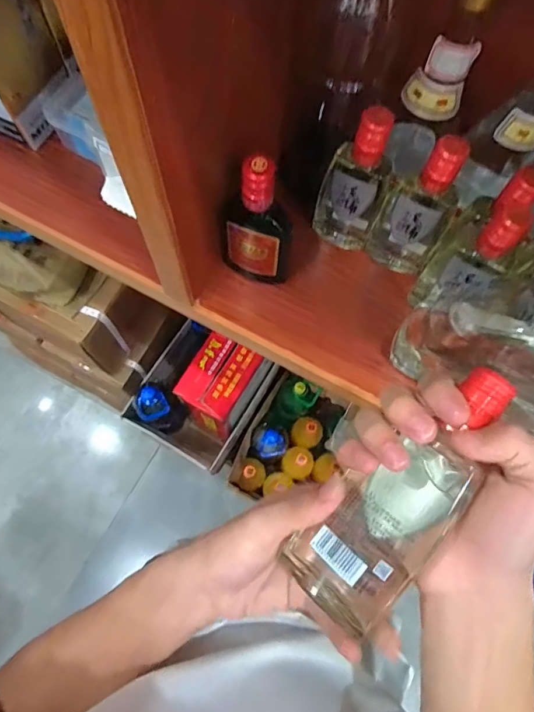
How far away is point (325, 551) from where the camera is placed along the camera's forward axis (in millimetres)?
251

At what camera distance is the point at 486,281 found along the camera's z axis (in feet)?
1.291

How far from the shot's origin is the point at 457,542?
0.814ft

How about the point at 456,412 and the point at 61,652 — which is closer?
the point at 456,412

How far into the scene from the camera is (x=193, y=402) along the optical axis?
95.5 cm

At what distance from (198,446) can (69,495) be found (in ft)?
1.801

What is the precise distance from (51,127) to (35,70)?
0.061 m

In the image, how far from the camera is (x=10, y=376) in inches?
65.84

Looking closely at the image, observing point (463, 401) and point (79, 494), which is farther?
point (79, 494)

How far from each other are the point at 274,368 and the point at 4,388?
42.91 inches

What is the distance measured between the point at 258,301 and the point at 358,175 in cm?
20.6

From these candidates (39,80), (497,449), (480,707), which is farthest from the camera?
(39,80)

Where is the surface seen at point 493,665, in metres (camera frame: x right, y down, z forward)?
(0.125, 0.171, 0.249)

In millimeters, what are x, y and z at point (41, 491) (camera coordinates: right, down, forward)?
(-771, 465, 1545)

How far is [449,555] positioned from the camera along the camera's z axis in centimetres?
25.0

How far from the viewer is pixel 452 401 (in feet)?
0.796

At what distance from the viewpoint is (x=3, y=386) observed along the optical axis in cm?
167.6

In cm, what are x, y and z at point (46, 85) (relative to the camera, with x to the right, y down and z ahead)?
(-24.8, -30.4, 51.7)

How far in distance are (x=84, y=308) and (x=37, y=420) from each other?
0.978 meters

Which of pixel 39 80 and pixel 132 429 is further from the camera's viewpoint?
pixel 132 429

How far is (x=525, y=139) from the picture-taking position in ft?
1.217

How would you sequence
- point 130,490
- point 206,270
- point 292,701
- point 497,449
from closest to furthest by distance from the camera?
point 497,449 → point 292,701 → point 206,270 → point 130,490

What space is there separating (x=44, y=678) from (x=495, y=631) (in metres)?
0.306
